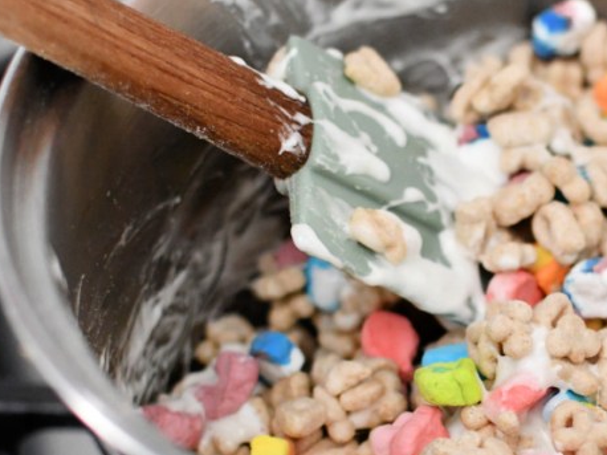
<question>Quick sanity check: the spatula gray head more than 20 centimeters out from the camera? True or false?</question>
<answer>true</answer>
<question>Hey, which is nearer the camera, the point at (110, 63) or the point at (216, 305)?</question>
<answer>point at (110, 63)</answer>
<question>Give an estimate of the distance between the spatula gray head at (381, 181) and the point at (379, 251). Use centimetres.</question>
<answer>1.6</answer>
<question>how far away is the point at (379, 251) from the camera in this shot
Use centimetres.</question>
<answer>43.6</answer>
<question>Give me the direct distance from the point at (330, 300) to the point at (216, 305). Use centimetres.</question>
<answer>2.8</answer>
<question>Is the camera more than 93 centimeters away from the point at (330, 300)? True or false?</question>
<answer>false</answer>
